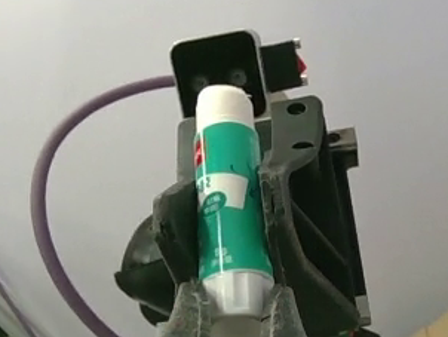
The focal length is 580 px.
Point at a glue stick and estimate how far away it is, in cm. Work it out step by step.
Location: (233, 256)
Edge pixels: (199, 218), (261, 211)
Span in the image = sqrt((261 - 199)^2 + (218 - 211)^2) = 62 px
Actual span ≈ 1.6 cm
Depth = focal length * actual span / span in the image = 580 * 1.6 / 62 = 15.0 cm
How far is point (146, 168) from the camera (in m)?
0.759
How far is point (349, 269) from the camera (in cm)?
20.9
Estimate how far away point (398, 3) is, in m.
0.635
